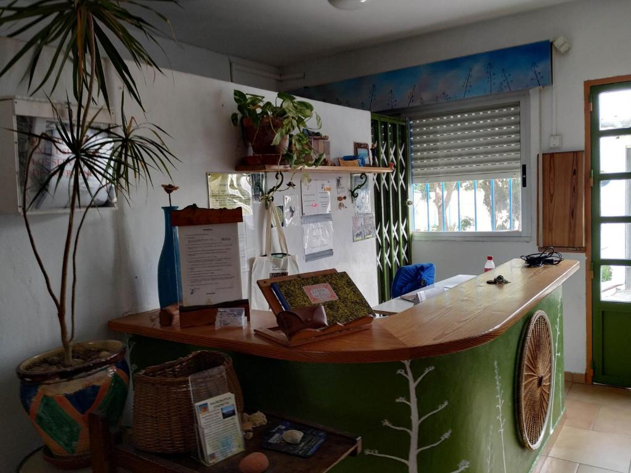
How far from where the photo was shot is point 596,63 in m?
3.67

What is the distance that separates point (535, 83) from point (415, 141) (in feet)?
3.77

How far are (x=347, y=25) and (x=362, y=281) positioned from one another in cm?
204

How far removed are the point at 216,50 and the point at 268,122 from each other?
224 centimetres

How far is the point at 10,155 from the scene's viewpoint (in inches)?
66.2

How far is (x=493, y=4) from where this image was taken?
3.70 m

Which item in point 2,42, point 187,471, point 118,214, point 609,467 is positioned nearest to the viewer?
point 187,471

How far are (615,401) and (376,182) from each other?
2.38 meters

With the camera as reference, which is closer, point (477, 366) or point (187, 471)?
point (187, 471)

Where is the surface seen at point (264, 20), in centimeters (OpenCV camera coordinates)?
(-38, -162, 379)

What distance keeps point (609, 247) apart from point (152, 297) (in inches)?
132

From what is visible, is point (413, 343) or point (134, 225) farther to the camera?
point (134, 225)

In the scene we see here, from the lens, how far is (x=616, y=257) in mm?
3820

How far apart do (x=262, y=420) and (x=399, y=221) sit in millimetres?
3239

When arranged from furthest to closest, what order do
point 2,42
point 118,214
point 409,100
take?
point 409,100 → point 118,214 → point 2,42

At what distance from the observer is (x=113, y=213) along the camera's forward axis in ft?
6.84

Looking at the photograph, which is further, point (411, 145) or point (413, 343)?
point (411, 145)

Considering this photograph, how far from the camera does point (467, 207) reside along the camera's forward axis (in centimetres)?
450

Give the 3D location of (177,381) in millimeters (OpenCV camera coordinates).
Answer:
(-399, 420, 1468)

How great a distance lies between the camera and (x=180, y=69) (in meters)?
4.14

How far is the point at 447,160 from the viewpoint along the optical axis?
4504 millimetres

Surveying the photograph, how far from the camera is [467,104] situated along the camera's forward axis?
4305mm

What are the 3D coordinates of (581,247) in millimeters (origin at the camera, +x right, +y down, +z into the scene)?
(2010, 86, 3830)
